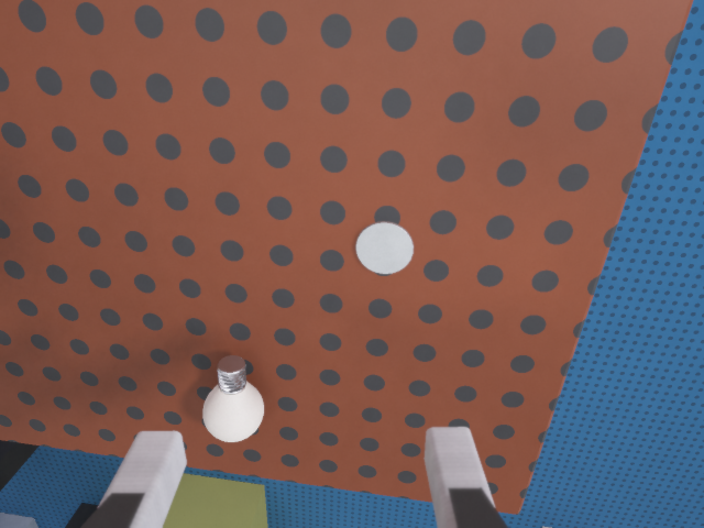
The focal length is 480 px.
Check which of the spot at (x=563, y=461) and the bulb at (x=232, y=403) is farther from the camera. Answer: spot at (x=563, y=461)
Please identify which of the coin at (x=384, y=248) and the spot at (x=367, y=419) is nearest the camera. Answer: coin at (x=384, y=248)
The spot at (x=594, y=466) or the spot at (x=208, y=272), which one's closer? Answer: spot at (x=208, y=272)
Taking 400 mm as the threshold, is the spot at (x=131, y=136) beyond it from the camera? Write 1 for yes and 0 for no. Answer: 0
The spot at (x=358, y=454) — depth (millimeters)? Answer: 279
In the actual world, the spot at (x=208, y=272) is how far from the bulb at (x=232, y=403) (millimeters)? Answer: 66
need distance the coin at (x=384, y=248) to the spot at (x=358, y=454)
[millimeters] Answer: 138
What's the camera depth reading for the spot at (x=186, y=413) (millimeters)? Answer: 282
